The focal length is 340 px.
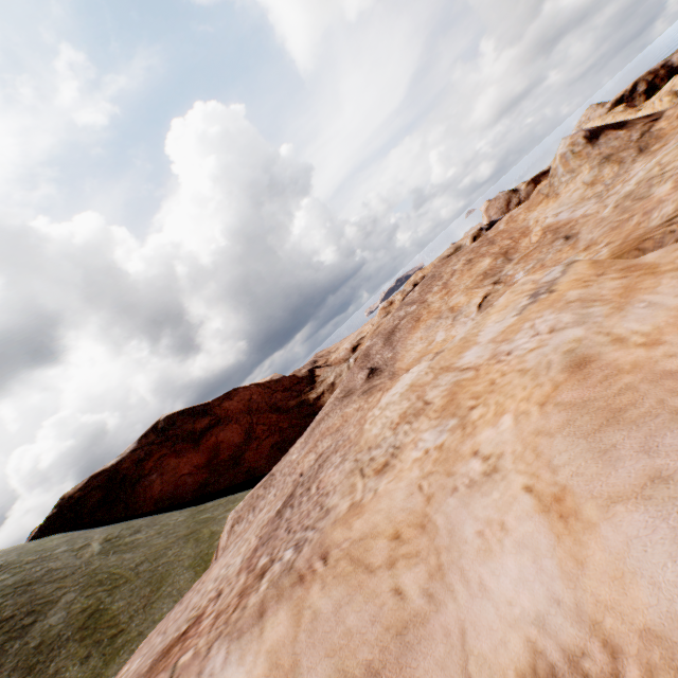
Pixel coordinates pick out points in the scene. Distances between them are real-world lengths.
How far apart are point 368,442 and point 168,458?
70.7ft

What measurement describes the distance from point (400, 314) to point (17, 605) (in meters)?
21.0

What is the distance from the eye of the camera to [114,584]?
12109mm

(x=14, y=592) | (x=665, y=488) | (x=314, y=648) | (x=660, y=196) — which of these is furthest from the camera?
(x=14, y=592)

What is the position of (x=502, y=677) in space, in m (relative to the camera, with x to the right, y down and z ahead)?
(1.23, 2.55, 2.55)

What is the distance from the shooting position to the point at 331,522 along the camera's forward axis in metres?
5.68

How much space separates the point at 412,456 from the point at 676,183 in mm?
9133

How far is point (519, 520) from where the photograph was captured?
11.0ft

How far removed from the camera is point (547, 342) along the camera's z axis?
223 inches

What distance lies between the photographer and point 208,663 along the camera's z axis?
4449 mm

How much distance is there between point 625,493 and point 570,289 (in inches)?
182

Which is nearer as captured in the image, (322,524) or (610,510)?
(610,510)

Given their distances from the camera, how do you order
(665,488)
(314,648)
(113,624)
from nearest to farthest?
(665,488) → (314,648) → (113,624)

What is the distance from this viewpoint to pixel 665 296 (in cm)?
451

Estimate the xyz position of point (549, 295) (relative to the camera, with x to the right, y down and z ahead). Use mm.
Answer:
(4250, -889, 6852)

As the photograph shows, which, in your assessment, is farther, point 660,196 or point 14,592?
point 14,592

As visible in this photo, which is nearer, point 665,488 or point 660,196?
point 665,488

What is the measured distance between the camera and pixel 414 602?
350 cm

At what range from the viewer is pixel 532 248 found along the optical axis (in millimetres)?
16594

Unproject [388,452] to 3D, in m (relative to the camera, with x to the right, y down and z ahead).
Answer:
(0.97, 2.23, 6.64)

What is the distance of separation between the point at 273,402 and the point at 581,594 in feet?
97.0

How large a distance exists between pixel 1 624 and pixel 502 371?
57.0ft

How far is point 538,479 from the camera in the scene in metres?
3.54
